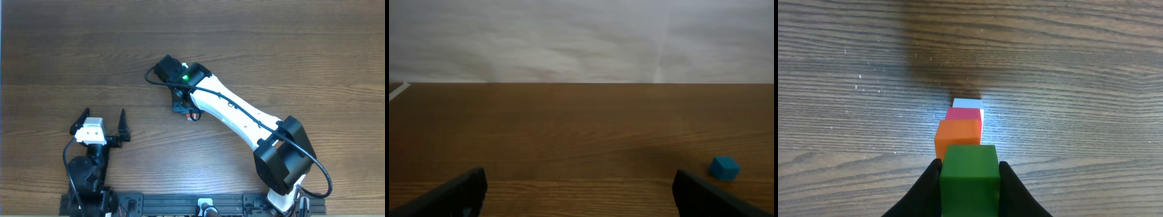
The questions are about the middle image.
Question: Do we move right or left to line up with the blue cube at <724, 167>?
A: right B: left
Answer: A

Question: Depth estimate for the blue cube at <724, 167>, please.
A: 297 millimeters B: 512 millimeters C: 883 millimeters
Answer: A

